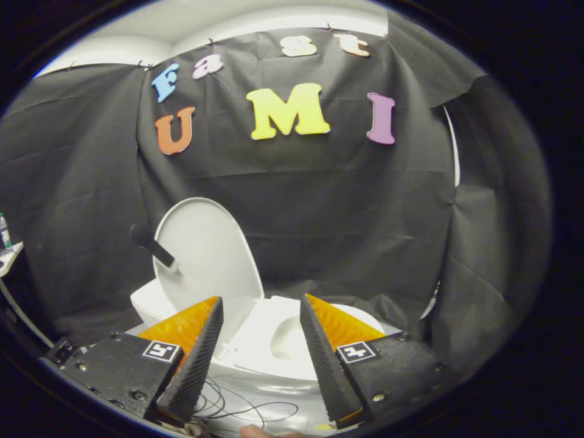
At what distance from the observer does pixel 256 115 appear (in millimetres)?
752

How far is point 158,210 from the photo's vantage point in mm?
1056

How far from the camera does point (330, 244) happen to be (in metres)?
0.897

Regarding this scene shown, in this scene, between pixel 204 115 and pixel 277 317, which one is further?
pixel 204 115

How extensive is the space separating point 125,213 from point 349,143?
4.307 ft

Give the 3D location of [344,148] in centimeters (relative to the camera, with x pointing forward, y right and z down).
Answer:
(74.1, 22.2, -32.9)

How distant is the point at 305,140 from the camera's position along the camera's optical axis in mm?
763

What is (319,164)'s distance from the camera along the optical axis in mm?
787

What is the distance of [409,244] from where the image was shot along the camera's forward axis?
73.2 centimetres

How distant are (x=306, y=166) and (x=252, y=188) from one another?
0.272 meters

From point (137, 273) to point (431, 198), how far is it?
1.707 m

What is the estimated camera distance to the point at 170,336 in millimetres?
69

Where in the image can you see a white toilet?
(291, 347)

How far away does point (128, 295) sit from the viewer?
855mm

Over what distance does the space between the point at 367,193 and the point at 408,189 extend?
0.608 ft

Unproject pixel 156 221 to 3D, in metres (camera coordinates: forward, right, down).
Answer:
(1.067, -0.882, 0.016)

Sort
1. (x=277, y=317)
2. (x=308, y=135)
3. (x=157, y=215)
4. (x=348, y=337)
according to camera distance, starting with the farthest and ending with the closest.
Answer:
(x=157, y=215), (x=308, y=135), (x=277, y=317), (x=348, y=337)
